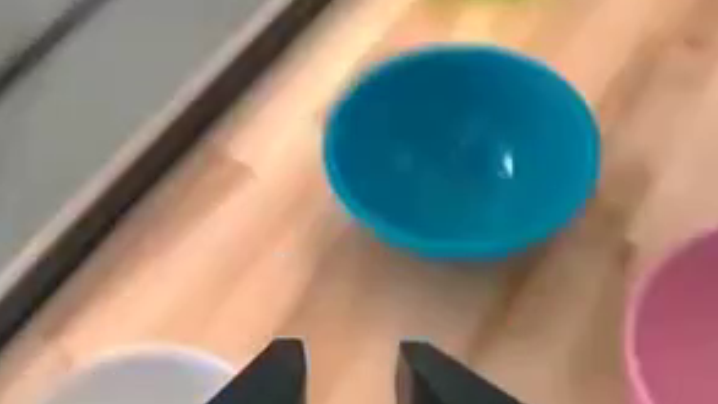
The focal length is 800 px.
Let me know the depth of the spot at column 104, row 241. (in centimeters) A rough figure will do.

Approximately 50 centimeters.

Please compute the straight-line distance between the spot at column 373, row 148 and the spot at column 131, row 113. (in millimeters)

Approximately 1415 millimeters.

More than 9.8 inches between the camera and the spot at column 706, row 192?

Yep.

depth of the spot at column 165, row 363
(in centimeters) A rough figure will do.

Approximately 38 centimeters.

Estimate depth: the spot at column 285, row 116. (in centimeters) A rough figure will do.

Approximately 56 centimeters.

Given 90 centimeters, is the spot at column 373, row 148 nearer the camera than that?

Yep.

